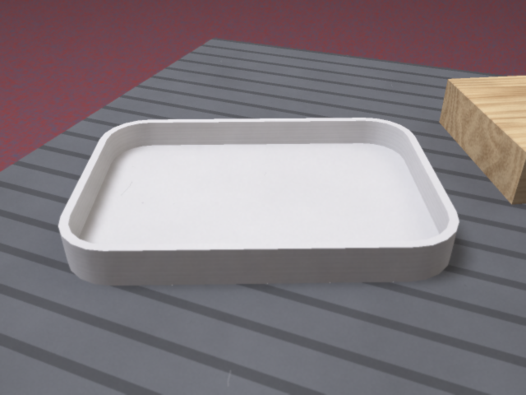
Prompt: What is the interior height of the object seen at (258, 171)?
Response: 0.6 inches.

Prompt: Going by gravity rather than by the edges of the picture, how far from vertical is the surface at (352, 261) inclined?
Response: 0 deg.

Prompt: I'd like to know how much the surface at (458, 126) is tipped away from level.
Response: 90 deg.

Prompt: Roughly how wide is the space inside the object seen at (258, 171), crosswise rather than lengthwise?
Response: 4.9 inches.

